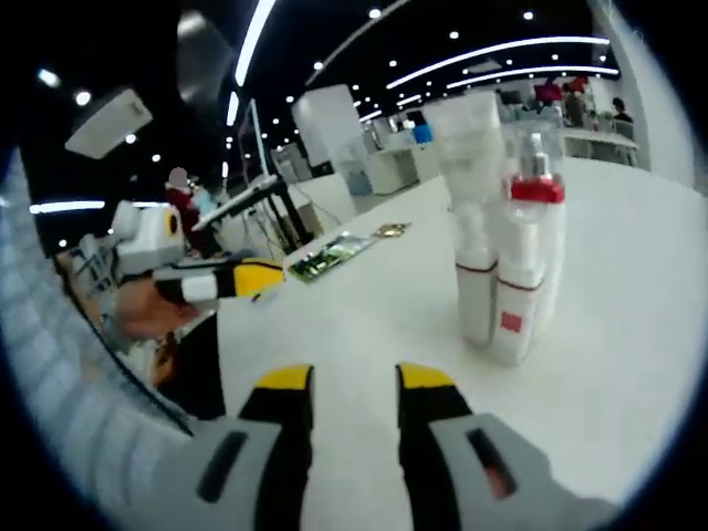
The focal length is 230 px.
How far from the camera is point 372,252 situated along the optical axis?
15.77 inches

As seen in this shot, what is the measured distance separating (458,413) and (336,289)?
0.279m

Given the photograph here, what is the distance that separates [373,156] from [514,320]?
377.5cm

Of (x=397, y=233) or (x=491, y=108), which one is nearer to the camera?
(x=491, y=108)

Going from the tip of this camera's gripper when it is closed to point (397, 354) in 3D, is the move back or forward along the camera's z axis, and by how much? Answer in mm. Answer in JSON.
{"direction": "forward", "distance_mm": 72}

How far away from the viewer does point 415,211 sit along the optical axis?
0.504 meters

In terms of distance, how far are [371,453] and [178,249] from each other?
0.267 meters

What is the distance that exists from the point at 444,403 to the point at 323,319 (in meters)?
0.224

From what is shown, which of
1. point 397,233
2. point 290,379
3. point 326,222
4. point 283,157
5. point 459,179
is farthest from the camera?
point 283,157

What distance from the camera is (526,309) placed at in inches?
4.22

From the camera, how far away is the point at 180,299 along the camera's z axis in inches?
6.69

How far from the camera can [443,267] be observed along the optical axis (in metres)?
0.290

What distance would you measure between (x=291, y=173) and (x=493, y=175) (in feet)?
17.186

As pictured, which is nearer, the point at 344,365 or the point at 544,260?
the point at 544,260

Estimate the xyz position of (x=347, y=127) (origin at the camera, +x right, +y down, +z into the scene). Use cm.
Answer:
(-14.6, -255.6, 386.0)

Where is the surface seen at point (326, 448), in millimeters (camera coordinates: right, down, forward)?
(-22, 142, 135)

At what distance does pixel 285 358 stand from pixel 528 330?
238mm

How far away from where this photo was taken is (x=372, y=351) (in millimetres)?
214

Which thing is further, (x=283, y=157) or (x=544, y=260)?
(x=283, y=157)

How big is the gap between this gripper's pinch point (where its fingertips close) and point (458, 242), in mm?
90

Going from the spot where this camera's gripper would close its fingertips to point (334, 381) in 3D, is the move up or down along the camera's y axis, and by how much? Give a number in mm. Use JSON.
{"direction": "down", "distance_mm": 54}

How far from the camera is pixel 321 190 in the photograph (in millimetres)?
2126

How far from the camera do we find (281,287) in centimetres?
40.5

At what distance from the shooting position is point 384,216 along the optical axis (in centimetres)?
55.2

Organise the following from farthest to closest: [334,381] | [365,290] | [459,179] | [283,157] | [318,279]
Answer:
[283,157]
[318,279]
[365,290]
[334,381]
[459,179]

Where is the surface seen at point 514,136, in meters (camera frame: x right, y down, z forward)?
(0.094, -0.075, 0.099)

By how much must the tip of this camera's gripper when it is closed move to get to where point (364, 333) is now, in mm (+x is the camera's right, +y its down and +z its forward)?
(-2, 19, 111)
